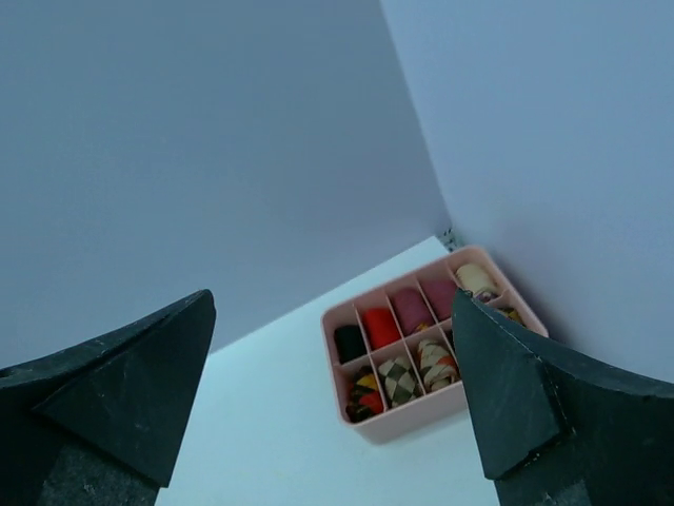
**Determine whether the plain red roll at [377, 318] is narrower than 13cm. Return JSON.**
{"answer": true}

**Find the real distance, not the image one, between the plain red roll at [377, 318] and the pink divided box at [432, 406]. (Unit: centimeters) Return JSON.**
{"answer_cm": 18.6}

